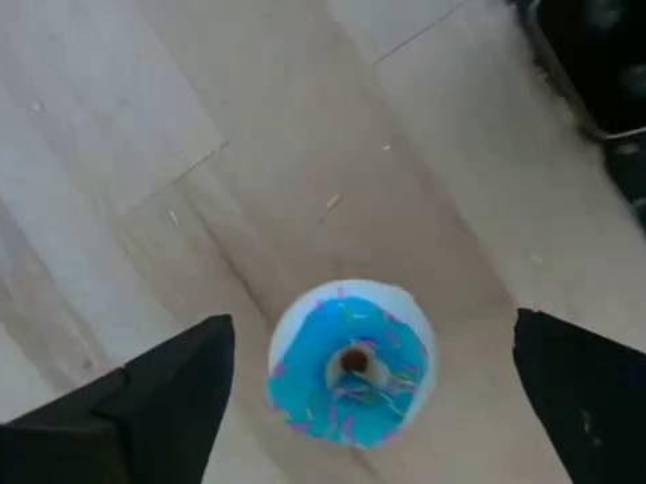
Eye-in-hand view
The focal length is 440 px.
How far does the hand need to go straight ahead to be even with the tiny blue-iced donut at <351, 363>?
Roughly 1.2 centimeters
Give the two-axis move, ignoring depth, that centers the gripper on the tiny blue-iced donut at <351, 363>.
Left: 0.4 centimeters, down: 2.1 centimeters
